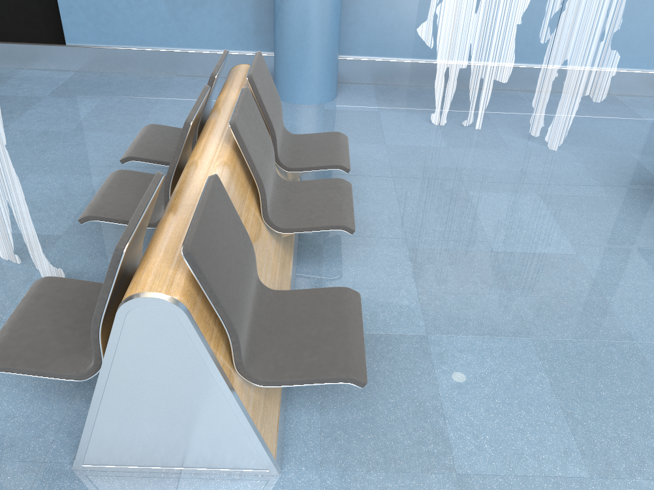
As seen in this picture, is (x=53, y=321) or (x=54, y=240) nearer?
(x=53, y=321)

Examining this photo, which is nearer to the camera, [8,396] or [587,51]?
[8,396]

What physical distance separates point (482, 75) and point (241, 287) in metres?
3.49

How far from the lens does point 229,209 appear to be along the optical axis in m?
2.05

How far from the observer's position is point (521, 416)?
2326mm

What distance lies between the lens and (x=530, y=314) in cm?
287

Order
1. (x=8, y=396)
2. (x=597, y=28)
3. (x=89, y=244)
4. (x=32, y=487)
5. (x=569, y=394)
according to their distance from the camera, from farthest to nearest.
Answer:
1. (x=597, y=28)
2. (x=89, y=244)
3. (x=569, y=394)
4. (x=8, y=396)
5. (x=32, y=487)

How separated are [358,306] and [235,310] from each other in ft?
1.91

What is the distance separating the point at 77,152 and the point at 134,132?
0.50 meters

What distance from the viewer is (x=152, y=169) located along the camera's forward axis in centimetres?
401

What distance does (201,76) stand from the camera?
5776 millimetres

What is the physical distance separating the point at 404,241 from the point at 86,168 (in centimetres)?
225

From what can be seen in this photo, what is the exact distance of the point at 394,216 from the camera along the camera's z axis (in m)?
3.62

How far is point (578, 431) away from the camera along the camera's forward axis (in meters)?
2.27

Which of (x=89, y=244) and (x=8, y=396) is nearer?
(x=8, y=396)

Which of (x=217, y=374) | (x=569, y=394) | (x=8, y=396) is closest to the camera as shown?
(x=217, y=374)

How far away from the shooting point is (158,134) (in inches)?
138

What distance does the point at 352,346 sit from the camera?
2.03m

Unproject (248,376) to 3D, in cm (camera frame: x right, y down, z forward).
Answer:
(-26, 43, 190)

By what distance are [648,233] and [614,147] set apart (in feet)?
4.57

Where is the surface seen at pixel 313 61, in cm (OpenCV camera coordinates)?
(-12, -159, 503)

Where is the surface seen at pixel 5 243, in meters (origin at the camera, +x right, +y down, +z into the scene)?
(-1.64, -0.01, 2.95)

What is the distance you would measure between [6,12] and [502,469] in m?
6.19
